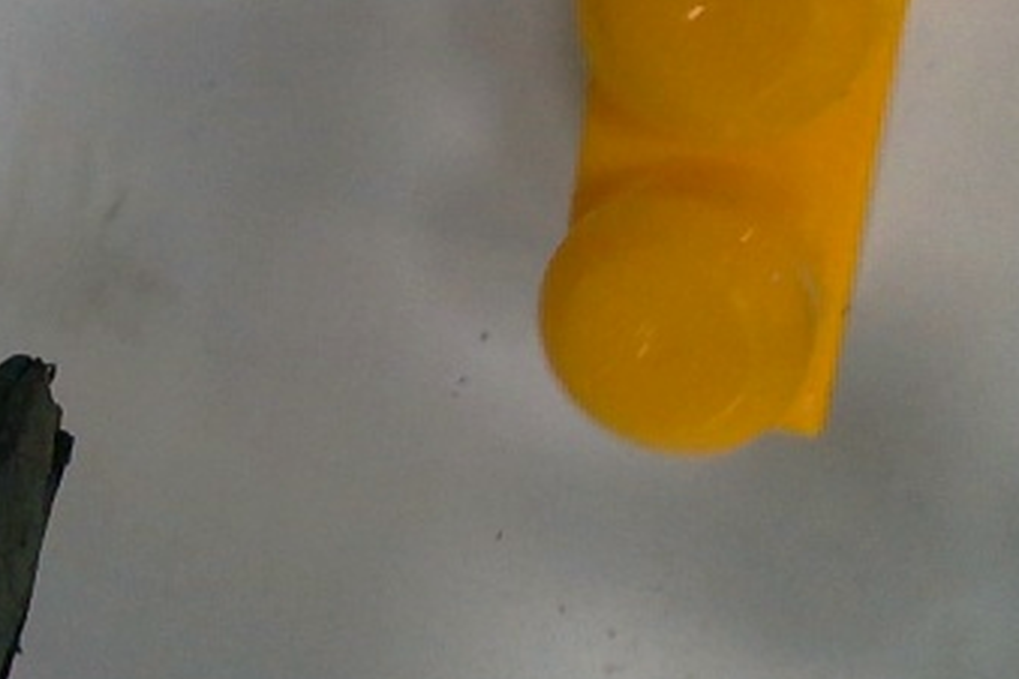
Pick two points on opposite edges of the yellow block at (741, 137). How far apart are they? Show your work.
True span ≈ 3.1 cm
Edge pixels: (588, 108), (874, 163)
Apparent span = √((874 − 588)² + (163 − 108)²) = 291 px
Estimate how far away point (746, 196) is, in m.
0.130
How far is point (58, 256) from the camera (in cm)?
23.7
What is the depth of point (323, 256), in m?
0.209
